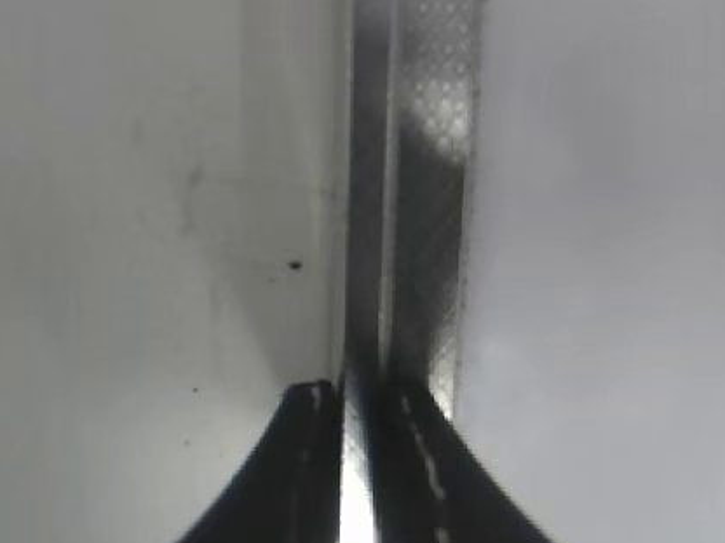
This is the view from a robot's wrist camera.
Of the spot at <450, 348> and the spot at <506, 502>, the one farther from the camera is the spot at <450, 348>.
Out of the spot at <523, 521> and the spot at <323, 253>, closest to the camera is the spot at <523, 521>.
The vector from the spot at <450, 348> to the spot at <713, 493> has a length of 5 cm.
Relative to the camera, the spot at <713, 493> sits at a depth of 14 cm.
The distance from the spot at <323, 253> to the spot at <516, 354> is 3 cm.
Measured from the camera, the spot at <516, 354> is 12 cm away.
The camera depth at the spot at <471, 40> is 10 cm.
The real-world distance between the spot at <523, 521> and the spot at <471, 40> is approximately 6 cm.
